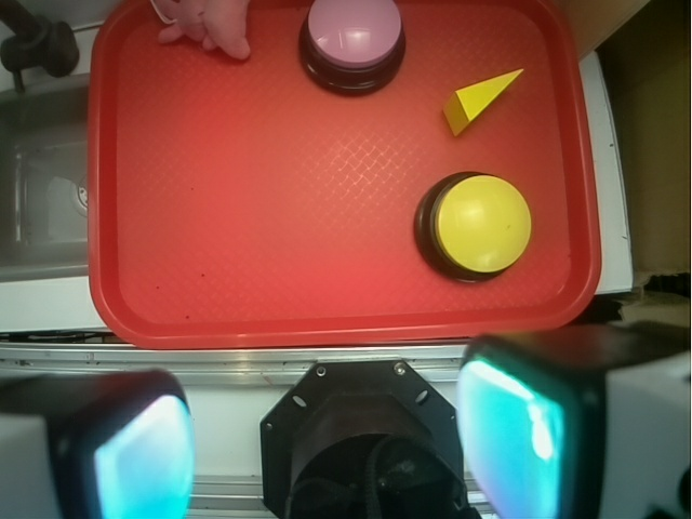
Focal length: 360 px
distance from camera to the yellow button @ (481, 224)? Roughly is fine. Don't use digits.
two hundred fifty-five millimetres
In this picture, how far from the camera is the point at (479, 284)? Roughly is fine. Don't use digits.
two hundred ninety-one millimetres
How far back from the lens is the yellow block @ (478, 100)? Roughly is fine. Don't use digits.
two hundred sixty-six millimetres
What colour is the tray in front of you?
Red
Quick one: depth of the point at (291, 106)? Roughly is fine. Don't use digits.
two hundred ninety-four millimetres
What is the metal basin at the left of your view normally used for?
It is a sink, normally used for washing things and draining water.
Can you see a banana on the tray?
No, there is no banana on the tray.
